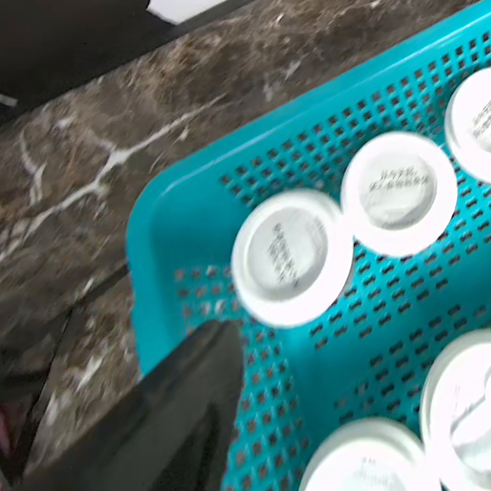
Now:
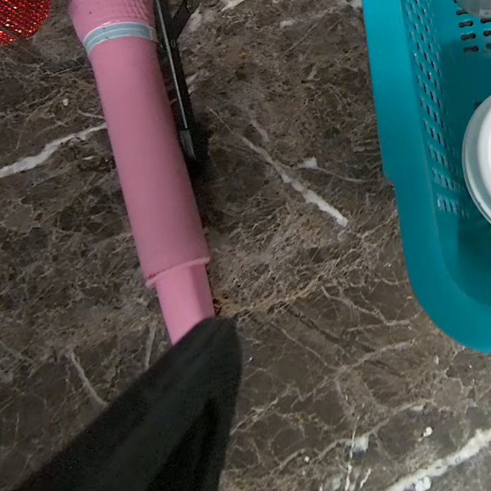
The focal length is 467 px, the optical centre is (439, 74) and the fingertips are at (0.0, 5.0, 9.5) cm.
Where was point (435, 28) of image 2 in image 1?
[280, 340]
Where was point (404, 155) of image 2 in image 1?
out of view
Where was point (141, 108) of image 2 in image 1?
out of view
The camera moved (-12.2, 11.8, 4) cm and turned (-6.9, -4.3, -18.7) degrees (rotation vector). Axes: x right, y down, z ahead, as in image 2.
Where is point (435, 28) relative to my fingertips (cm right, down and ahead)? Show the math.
Match in image 1: (280, 340)
Lens distortion: small, but non-square pixels can throw off triangulation
Depth by eye: about 29.9 cm
Right of the camera: about -0.2 cm
Down from the camera: about -2.8 cm
Offset = (right, down, depth) - fingertips = (-0.2, -2.8, 29.9) - (0.0, 5.0, 9.5) = (-0.2, -7.8, 20.4) cm
Would closing now pinch that exact spot? no
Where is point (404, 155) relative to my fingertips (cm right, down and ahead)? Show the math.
Match in image 1: out of view, so can't triangulate
Depth by eye: about 17.7 cm
Right of the camera: about -1.3 cm
Down from the camera: about 2.9 cm
Offset = (right, down, depth) - fingertips = (-1.3, 2.9, 17.7) - (0.0, 5.0, 9.5) = (-1.3, -2.1, 8.2) cm
Would closing now pinch that exact spot? no
